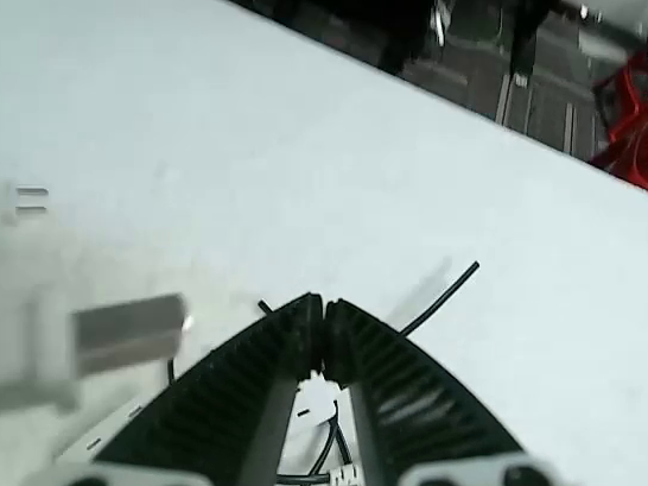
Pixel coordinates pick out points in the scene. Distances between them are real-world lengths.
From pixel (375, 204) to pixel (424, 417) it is 306 mm.
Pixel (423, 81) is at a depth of 1397 mm.
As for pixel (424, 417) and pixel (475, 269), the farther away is pixel (475, 269).
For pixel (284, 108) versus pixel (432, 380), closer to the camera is pixel (432, 380).
